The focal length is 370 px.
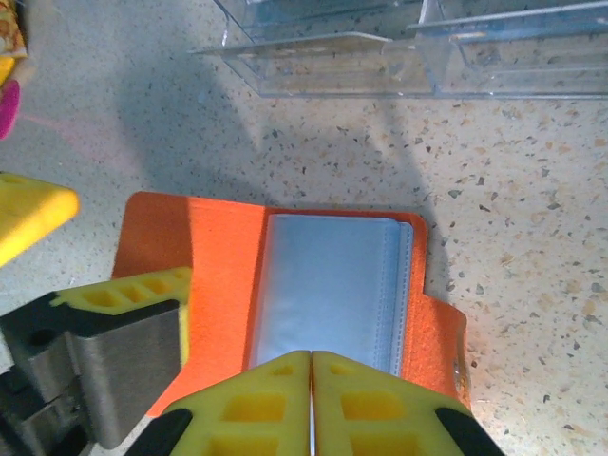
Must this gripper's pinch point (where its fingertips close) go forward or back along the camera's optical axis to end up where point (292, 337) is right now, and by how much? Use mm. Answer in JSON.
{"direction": "forward", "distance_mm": 60}

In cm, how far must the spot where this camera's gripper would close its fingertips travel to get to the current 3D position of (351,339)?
5.0

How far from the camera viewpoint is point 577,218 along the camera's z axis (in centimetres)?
11.6

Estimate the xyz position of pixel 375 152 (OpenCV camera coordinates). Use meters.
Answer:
(0.030, -0.034, 0.160)

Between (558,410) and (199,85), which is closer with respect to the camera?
(558,410)

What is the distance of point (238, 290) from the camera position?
0.557ft

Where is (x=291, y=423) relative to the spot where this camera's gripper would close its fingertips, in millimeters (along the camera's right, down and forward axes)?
(-4, -4, -33)

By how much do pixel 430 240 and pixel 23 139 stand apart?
45.9cm

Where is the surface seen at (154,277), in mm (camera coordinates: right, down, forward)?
(-60, 18, 147)

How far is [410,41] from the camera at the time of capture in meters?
0.157

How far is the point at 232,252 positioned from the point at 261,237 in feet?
0.051

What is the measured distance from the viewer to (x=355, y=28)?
0.571 ft

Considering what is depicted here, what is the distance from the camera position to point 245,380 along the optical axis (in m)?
0.075

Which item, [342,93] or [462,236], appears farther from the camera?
[342,93]

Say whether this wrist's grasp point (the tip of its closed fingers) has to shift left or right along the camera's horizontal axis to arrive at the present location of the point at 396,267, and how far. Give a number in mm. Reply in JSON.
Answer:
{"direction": "right", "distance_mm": 32}

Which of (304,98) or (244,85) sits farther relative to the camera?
(244,85)

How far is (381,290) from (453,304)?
1.03 inches

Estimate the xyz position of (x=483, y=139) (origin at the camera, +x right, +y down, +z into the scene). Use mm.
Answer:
(65, -34, 136)

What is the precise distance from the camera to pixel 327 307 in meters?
0.147

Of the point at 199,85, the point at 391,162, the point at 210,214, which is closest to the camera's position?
the point at 391,162

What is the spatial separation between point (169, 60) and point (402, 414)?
0.274m

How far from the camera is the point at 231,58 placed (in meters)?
0.223

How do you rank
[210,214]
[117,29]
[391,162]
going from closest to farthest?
[391,162] → [210,214] → [117,29]

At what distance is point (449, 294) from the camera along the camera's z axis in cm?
13.5

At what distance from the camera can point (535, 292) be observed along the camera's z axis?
12.0 cm

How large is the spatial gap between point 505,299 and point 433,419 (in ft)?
0.262

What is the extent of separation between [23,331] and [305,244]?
9.8 cm
